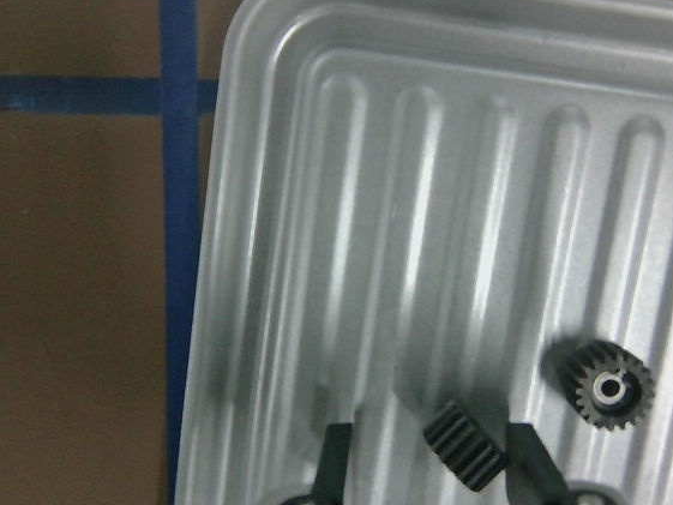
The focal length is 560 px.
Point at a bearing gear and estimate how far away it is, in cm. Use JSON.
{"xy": [608, 386], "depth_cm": 15.0}
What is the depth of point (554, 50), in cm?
14.7
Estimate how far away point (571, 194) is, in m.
0.152
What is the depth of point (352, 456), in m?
0.161
